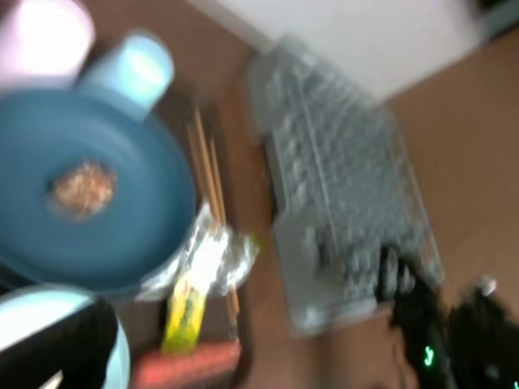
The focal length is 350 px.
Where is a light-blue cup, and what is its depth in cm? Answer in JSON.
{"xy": [127, 80], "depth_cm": 35.3}
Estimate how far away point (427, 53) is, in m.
0.954
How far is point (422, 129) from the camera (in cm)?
102.6
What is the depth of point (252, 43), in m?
0.708
